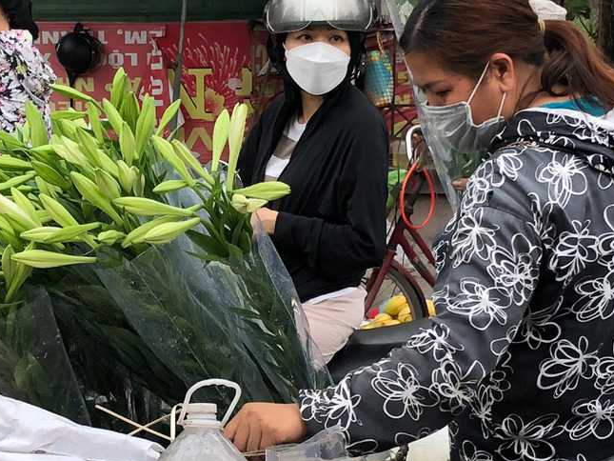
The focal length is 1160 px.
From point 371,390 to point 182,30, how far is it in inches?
231

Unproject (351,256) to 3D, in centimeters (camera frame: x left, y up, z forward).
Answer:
(-11, -6, 279)

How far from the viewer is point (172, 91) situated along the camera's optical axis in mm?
7628

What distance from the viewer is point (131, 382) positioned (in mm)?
1832

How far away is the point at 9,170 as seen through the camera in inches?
73.5

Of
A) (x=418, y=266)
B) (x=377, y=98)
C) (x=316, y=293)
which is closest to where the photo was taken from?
(x=316, y=293)

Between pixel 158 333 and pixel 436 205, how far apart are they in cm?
531

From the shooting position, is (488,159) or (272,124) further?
(272,124)

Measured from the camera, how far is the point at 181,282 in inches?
65.7

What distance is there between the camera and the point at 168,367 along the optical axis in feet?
5.79

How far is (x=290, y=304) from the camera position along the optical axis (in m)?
1.74

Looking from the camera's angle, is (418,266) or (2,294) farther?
(418,266)

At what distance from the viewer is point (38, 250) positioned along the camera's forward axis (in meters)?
1.57

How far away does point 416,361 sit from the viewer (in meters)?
1.58

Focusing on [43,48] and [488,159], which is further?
[43,48]

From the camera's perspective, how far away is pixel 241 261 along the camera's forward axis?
66.1 inches

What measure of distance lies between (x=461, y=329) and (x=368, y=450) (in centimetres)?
22

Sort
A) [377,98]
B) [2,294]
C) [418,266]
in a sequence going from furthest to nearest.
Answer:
[377,98] → [418,266] → [2,294]

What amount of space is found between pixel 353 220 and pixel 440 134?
0.88 metres

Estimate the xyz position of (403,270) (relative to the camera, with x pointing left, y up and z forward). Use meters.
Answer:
(-0.44, -0.18, 5.44)

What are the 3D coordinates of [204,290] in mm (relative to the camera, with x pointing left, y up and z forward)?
(151, -87, 1699)

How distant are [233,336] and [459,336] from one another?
0.35 meters

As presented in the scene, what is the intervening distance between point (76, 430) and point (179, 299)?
0.24 metres
